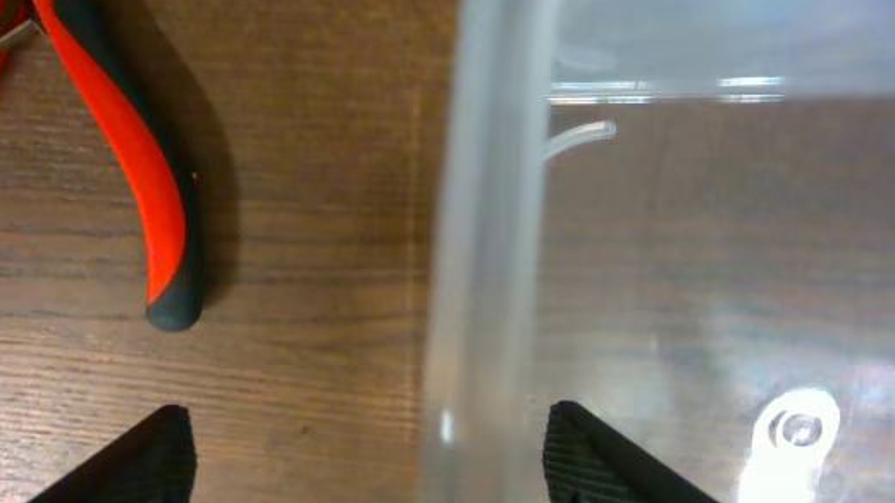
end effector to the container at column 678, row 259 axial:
5 cm.
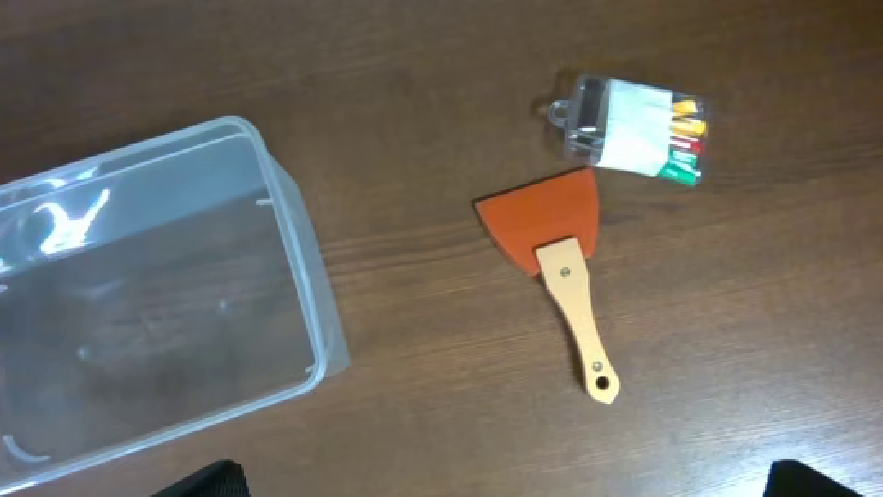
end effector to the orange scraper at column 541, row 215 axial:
34 cm.
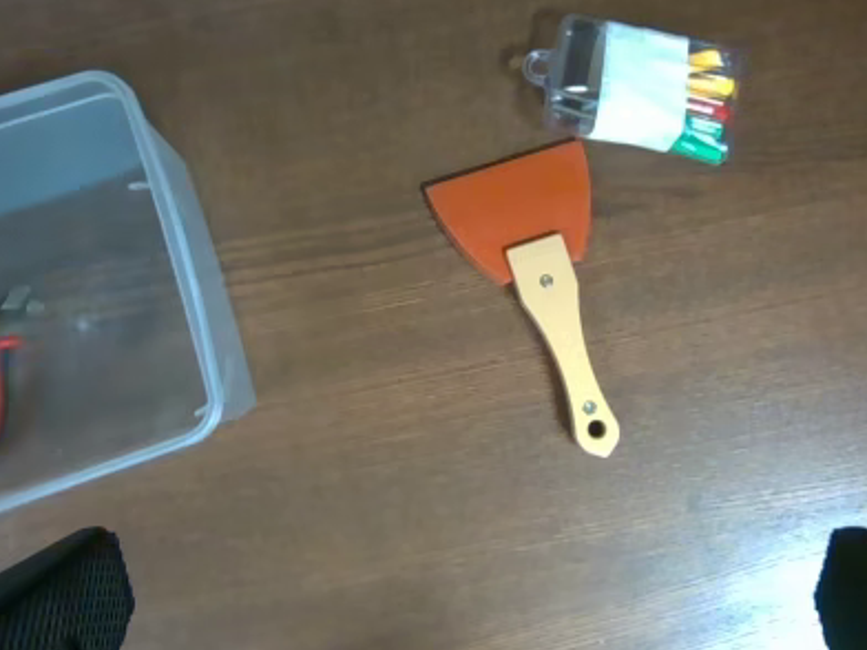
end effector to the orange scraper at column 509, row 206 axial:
34 cm.
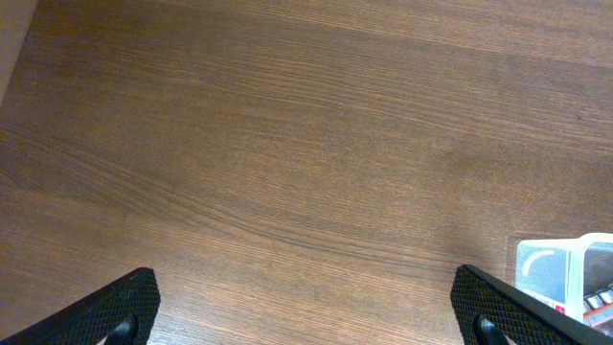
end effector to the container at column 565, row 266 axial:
17 cm.
